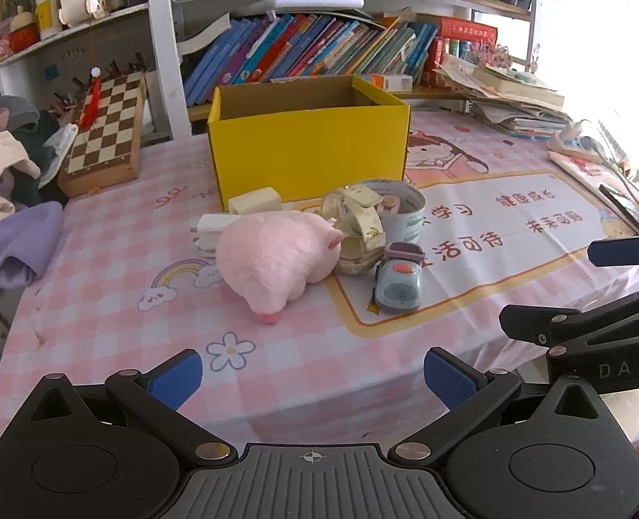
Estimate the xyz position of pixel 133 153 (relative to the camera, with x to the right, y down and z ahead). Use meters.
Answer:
(-0.305, -0.177, 0.484)

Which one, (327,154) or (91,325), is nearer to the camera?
(91,325)

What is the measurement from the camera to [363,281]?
0.316m

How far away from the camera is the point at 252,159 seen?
14.65 inches

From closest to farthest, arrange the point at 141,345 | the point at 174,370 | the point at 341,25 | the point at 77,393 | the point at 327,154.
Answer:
the point at 77,393 → the point at 174,370 → the point at 141,345 → the point at 327,154 → the point at 341,25

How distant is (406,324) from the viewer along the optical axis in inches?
10.96

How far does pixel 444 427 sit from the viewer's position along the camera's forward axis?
0.066m

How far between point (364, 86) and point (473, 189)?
23.1 centimetres

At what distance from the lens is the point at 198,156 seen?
545mm

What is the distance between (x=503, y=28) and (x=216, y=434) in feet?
3.816

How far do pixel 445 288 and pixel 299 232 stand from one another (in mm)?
149

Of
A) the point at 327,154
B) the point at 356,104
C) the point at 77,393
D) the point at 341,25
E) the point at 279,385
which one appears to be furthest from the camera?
the point at 341,25

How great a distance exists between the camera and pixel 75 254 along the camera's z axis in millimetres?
355

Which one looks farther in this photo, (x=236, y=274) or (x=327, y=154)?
(x=327, y=154)

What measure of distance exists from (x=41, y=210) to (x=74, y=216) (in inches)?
3.25

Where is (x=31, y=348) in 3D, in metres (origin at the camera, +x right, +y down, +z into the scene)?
(-0.294, 0.089, 0.246)

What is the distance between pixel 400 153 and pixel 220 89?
30.8cm

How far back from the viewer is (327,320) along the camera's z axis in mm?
283

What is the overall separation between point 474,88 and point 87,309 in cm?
76.7

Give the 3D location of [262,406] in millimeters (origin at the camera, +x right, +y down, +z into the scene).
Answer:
(-40, 104, 224)

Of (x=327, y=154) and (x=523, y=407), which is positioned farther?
(x=327, y=154)

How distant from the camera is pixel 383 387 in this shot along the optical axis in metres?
0.243

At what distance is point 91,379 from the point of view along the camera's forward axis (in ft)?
0.757
